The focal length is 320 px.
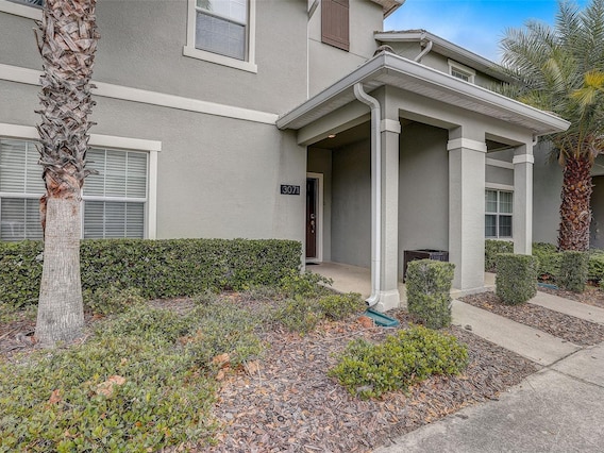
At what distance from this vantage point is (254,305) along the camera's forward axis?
16.5ft

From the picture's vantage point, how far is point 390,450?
2.29m

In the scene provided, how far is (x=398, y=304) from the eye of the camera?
17.1 ft

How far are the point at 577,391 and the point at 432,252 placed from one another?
3508 millimetres

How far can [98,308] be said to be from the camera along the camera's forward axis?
4.33m

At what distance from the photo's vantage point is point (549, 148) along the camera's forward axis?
11.4m

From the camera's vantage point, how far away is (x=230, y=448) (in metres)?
2.16

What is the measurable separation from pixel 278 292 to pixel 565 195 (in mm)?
8525

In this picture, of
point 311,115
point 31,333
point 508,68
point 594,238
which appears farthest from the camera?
point 594,238

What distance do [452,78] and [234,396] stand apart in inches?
207

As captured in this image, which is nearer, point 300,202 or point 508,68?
point 300,202

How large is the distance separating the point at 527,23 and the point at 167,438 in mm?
11925

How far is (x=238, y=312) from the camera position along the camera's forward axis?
434 cm

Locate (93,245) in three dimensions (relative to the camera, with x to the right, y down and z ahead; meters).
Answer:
(-3.08, 0.28, 4.84)

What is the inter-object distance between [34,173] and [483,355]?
6.86 m

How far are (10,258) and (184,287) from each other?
229 cm

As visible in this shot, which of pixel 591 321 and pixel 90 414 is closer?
pixel 90 414

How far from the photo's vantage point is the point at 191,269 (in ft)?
18.2

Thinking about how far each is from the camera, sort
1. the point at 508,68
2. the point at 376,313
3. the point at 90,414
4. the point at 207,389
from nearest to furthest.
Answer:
the point at 90,414 < the point at 207,389 < the point at 376,313 < the point at 508,68

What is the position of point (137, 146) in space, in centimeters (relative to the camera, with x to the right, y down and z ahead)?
(-284, -139, 567)

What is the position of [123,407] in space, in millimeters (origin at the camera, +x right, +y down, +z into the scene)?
(-1159, 1183, 2134)

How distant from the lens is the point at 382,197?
508 cm

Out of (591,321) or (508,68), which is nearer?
(591,321)
